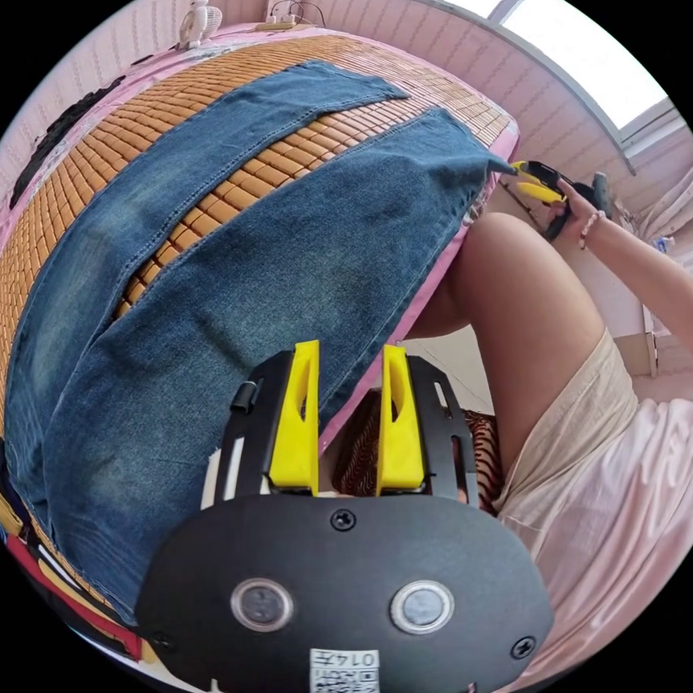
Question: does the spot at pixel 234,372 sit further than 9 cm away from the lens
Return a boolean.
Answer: True

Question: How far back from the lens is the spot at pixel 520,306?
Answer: 22.0 cm

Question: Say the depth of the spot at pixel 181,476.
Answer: 14.7 cm

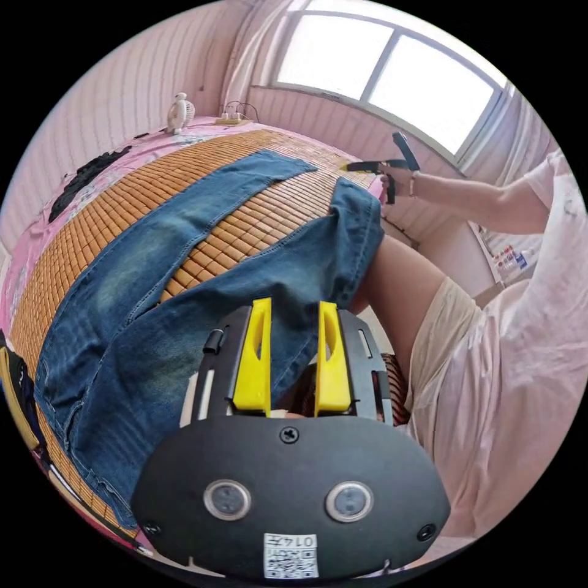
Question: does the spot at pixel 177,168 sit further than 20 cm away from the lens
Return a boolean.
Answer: True

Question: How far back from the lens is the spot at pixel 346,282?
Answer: 29.4 cm

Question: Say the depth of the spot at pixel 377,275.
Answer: 35.5 cm

